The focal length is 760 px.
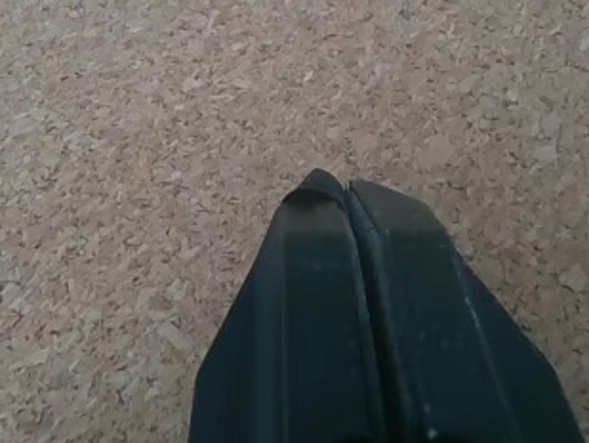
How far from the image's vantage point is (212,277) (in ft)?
0.355

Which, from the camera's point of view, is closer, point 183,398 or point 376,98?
point 183,398

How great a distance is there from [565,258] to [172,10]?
0.089 metres

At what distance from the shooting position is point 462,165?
0.370 ft

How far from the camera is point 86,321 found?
10.7 centimetres

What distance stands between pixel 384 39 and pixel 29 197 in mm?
67

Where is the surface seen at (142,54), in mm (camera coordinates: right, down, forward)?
(-29, -32, 140)

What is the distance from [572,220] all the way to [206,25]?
7.7cm

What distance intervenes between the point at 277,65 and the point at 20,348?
6.3 cm

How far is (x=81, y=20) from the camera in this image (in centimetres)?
15.0

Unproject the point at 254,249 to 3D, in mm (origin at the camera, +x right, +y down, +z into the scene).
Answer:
(-6, 4, 110)

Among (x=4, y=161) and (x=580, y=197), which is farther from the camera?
(x=4, y=161)

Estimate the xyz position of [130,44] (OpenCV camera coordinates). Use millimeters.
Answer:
(-32, -34, 142)

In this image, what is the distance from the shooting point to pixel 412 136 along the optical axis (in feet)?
0.386

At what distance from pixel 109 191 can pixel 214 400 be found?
56mm

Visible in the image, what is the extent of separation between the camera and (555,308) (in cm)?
9.7

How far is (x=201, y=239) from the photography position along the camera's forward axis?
112 mm

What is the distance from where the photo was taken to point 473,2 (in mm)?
134

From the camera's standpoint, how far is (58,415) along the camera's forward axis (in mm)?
99

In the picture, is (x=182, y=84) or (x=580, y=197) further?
(x=182, y=84)

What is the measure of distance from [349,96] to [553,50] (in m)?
0.035
